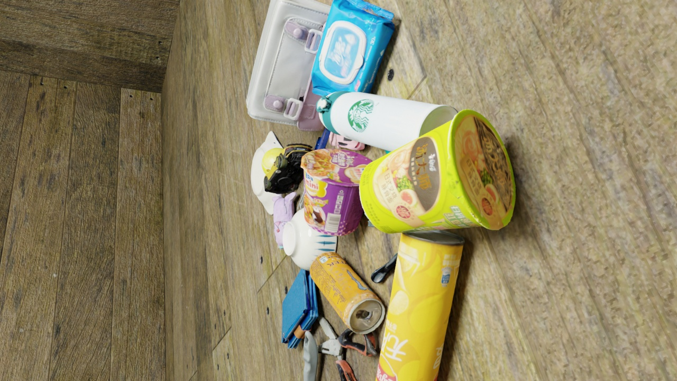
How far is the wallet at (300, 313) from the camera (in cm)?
88.4
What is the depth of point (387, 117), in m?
0.576
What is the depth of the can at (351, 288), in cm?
70.9
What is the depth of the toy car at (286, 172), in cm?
93.5
